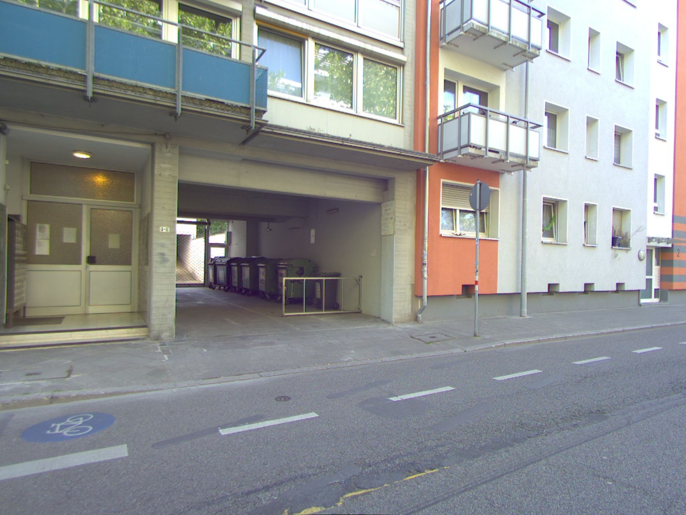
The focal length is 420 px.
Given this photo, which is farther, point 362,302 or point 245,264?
point 245,264

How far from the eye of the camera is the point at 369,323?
9626 millimetres

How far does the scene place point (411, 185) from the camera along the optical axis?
10346mm

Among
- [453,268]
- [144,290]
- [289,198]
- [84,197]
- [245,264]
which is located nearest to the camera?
[144,290]

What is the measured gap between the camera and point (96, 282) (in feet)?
30.2

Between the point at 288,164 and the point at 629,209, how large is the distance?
12.9 meters

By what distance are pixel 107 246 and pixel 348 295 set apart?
611 centimetres

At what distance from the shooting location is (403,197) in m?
10.2

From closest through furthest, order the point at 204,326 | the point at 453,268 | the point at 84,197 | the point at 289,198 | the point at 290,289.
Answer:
the point at 204,326 → the point at 84,197 → the point at 453,268 → the point at 290,289 → the point at 289,198

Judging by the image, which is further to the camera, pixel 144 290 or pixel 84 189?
pixel 84 189

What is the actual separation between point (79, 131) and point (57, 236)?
2778 millimetres

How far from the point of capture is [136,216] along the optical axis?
9541 millimetres

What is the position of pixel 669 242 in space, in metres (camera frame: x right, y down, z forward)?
(13.00, -0.56, 16.63)

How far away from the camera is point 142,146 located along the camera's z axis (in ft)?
25.4

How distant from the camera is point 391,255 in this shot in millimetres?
10025

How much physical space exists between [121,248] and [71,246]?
0.93m

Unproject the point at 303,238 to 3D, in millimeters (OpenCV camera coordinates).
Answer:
(-1365, -639, 14789)

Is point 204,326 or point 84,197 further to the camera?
point 84,197

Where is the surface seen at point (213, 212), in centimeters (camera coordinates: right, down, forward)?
(-472, -159, 1549)

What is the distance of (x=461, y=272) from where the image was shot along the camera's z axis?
10953 millimetres

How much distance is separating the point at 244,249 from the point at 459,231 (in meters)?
11.0

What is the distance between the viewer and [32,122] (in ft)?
21.7

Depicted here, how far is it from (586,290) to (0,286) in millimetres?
15546
